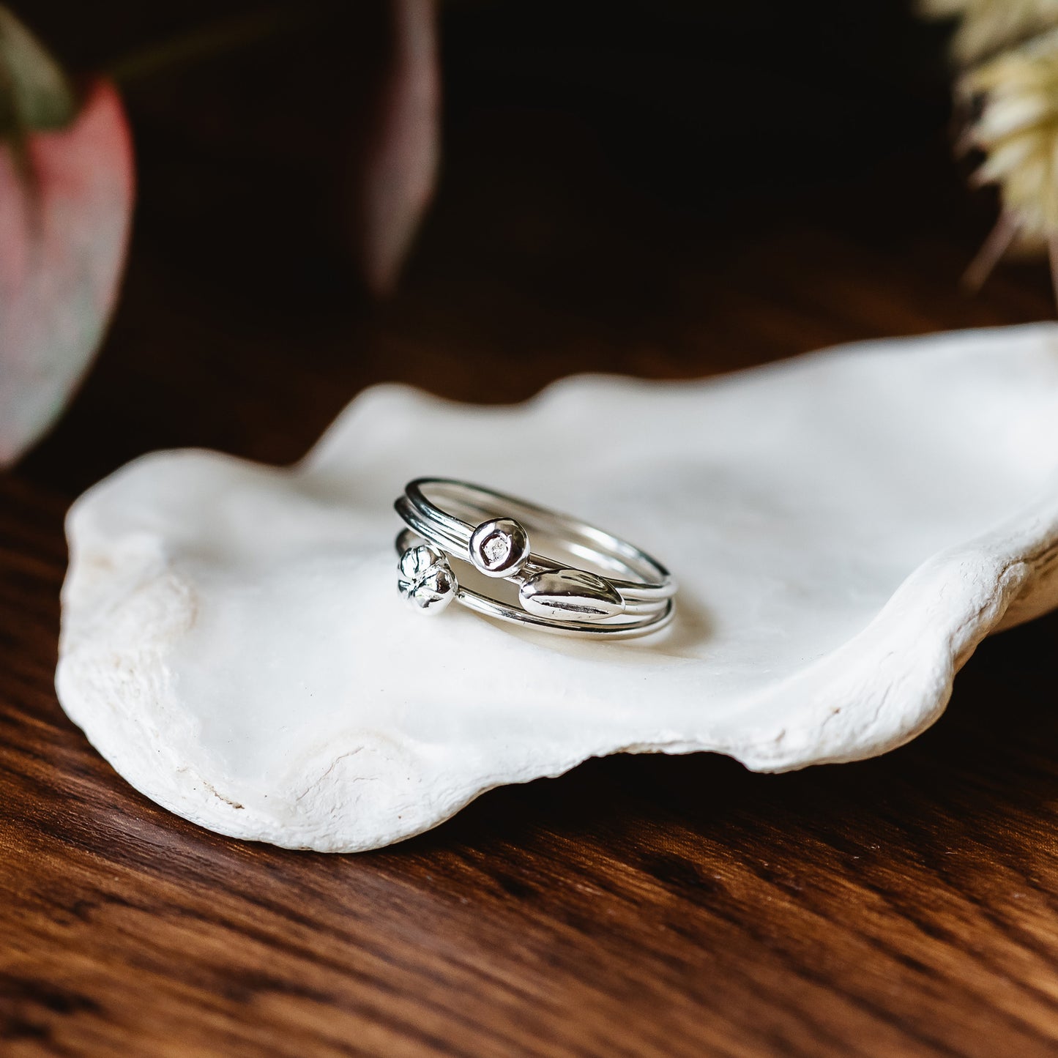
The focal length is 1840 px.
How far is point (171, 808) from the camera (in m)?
0.125
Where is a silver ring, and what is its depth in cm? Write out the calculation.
Location: (523, 568)
Edges: (402, 530), (673, 608)
Apparent size = √((673 - 402)² + (608 - 530)²) = 282 px
Actual size ≈ 2.0 cm
Distance from the camera = focal length × actual size / apparent size = 1840 × 2.0 / 282 = 13.0 cm
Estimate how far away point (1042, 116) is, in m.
0.153
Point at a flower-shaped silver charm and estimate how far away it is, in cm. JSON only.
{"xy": [425, 579], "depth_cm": 12.8}
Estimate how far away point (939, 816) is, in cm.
12.8
